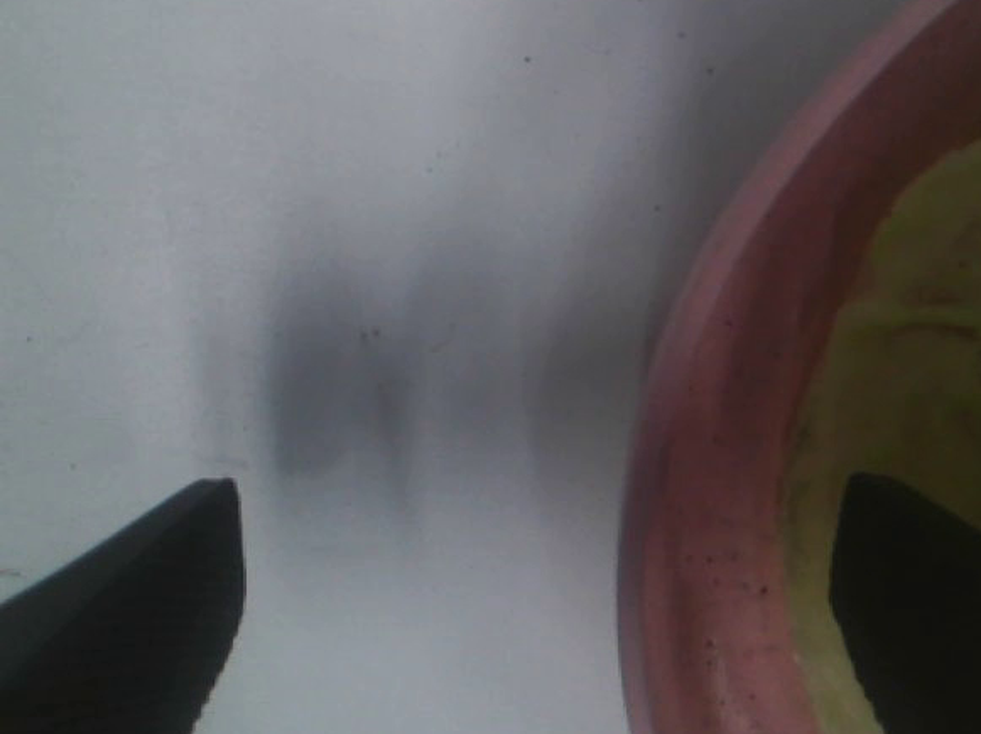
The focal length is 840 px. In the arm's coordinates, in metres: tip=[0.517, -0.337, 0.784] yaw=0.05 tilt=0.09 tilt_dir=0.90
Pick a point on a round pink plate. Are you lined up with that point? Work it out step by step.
Round pink plate: at (710, 456)
Spot straight below the gripper: (531, 482)
Gap right in the picture ~ 0.026 m
Gap up in the picture ~ 0.010 m
Picture right, in the arm's axes = (cos(yaw), sin(yaw)) = (cos(0.05), sin(0.05)) = (0.999, 0.050)
Picture up, in the arm's axes = (-sin(yaw), cos(yaw)) = (-0.050, 0.999)
Move = gap right * picture right + gap up * picture up = 0.026 * (0.999, 0.050) + 0.010 * (-0.050, 0.999) = (0.025, 0.011) m
Goal = tip + move = (0.517, -0.337) + (0.025, 0.011) = (0.542, -0.326) m
Length of the move = sqrt(0.025**2 + 0.011**2) = 0.027 m
Lined up (within 0.02 m)? 0.027 >= 0.02, so no
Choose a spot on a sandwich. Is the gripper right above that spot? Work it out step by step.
Sandwich: at (956, 336)
Spot straight below the gripper: (531, 482)
Gap right in the picture ~ 0.058 m
Gap up in the picture ~ 0.029 m
Picture right, in the arm's axes = (cos(yaw), sin(yaw)) = (cos(0.05), sin(0.05)) = (0.999, 0.050)
Picture up, in the arm's axes = (-sin(yaw), cos(yaw)) = (-0.050, 0.999)
Move = gap right * picture right + gap up * picture up = 0.058 * (0.999, 0.050) + 0.029 * (-0.050, 0.999) = (0.056, 0.032) m
Goal = tip + move = (0.517, -0.337) + (0.056, 0.032) = (0.573, -0.305) m
Length of the move = sqrt(0.056**2 + 0.032**2) = 0.064 m
Lined up (within 0.02 m)? 0.064 >= 0.02, so no
